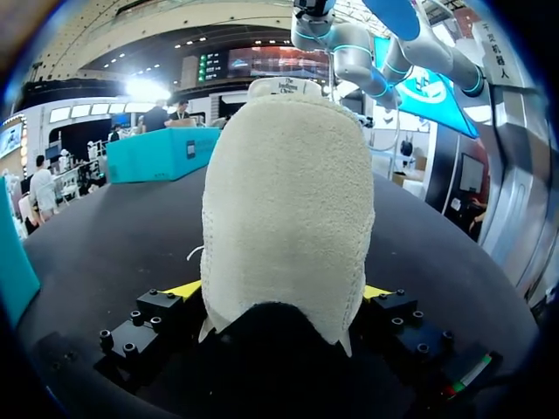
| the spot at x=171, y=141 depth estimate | 15.1 in |
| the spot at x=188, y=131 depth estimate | 17.9 in |
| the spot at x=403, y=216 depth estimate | 10.9 in |
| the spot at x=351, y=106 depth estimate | 169.3 in |
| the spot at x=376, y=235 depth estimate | 8.6 in |
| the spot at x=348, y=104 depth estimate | 169.3 in |
